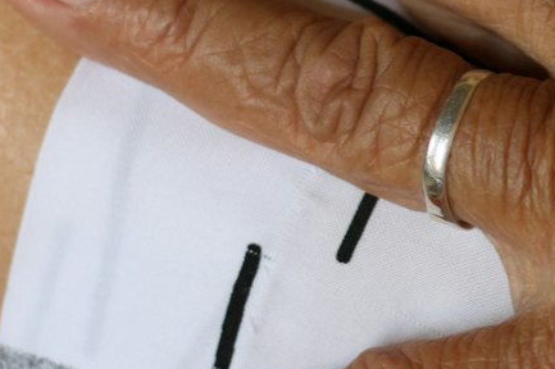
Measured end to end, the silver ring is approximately 2.0 cm.
